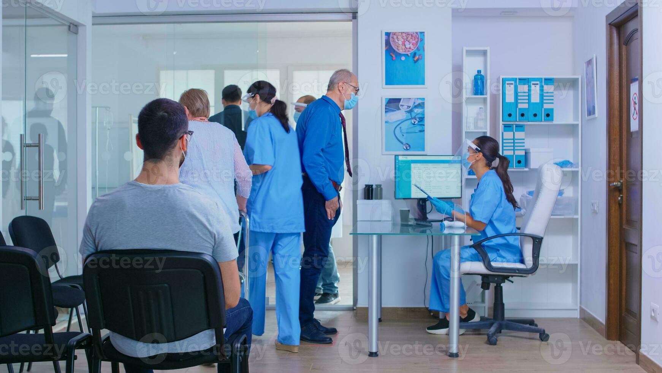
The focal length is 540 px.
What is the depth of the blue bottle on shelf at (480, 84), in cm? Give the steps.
Opposite edges: (479, 69), (479, 95)
Physical size ≈ 20.1 cm
Size in the image = 95 − 69 = 26 px
Distance from the camera = focal length × physical size ÷ size in the image = 540 × 20.1 ÷ 26 = 417.5 cm
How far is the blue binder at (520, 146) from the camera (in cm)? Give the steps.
Opposite edges: (519, 124), (519, 168)
Physical size ≈ 33.5 cm
Size in the image = 168 − 124 = 44 px
Distance from the camera = focal length × physical size ÷ size in the image = 540 × 33.5 ÷ 44 = 411.1 cm
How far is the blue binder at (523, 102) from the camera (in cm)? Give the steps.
Opposite edges: (523, 77), (523, 121)
Physical size ≈ 33.1 cm
Size in the image = 121 − 77 = 44 px
Distance from the camera = focal length × physical size ÷ size in the image = 540 × 33.1 ÷ 44 = 406.2 cm
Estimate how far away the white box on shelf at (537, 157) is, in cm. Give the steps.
Opposite edges: (525, 157), (553, 157)
Physical size ≈ 21.5 cm
Size in the image = 553 − 525 = 28 px
Distance from the camera = focal length × physical size ÷ size in the image = 540 × 21.5 ÷ 28 = 414.6 cm
